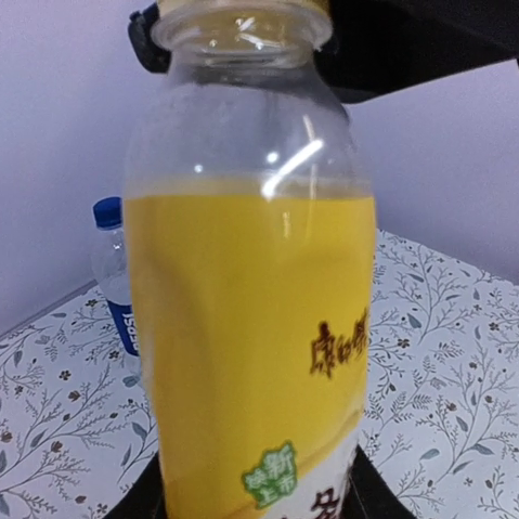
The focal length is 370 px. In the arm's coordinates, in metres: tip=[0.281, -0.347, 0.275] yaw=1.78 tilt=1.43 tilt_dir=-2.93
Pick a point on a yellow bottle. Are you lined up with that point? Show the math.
Yellow bottle: at (251, 325)
Spot straight below the gripper: (259, 442)
Error right in the picture ~ 0.000 m
Error up in the picture ~ -0.016 m, after correcting for the viewing angle (in raw pixels, the point is above the landing spot)
Picture right, in the arm's axes = (cos(yaw), sin(yaw)) = (cos(1.78), sin(1.78)) = (-0.208, 0.978)
Picture up, in the arm's axes = (-sin(yaw), cos(yaw)) = (-0.978, -0.208)
Move = error right * picture right + error up * picture up = 0.000 * (-0.208, 0.978) + (-0.016) * (-0.978, -0.208) = (0.016, 0.003) m
Target = tip + move = (0.281, -0.347) + (0.016, 0.003) = (0.297, -0.344) m
Distance to move = sqrt(0.016**2 + 0.003**2) = 0.016 m
Lined up (within 0.02 m)? 0.016 < 0.02, so yes
